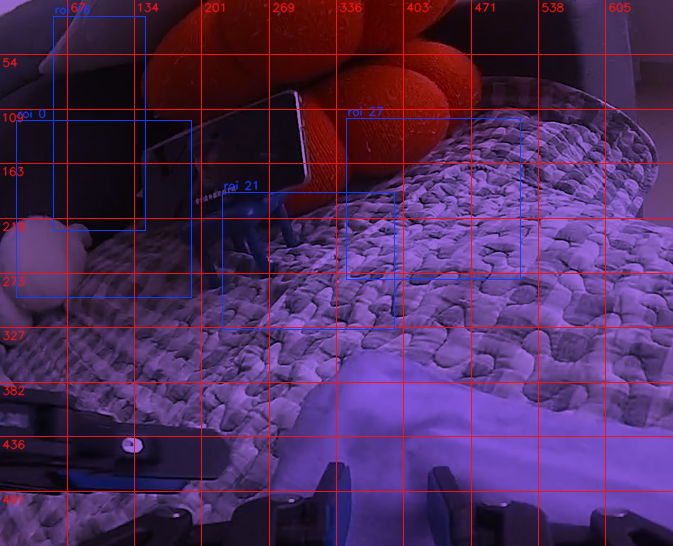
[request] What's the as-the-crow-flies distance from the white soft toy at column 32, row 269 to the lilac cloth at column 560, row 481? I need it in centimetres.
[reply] 54 cm
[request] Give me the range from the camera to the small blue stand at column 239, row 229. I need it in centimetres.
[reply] 39 cm
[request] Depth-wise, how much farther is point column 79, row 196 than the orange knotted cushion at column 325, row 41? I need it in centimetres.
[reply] 23 cm
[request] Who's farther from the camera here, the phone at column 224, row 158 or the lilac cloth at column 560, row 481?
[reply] the phone
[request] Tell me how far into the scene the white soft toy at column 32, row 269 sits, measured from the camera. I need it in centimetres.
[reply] 50 cm
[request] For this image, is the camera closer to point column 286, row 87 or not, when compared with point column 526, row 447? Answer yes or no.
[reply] no
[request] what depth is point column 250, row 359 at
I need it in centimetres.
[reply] 30 cm
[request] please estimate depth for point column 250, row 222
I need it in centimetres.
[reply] 39 cm
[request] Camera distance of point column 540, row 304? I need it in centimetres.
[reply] 25 cm
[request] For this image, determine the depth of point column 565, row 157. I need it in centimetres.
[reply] 46 cm
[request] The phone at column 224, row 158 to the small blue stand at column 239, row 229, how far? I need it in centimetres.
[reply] 6 cm
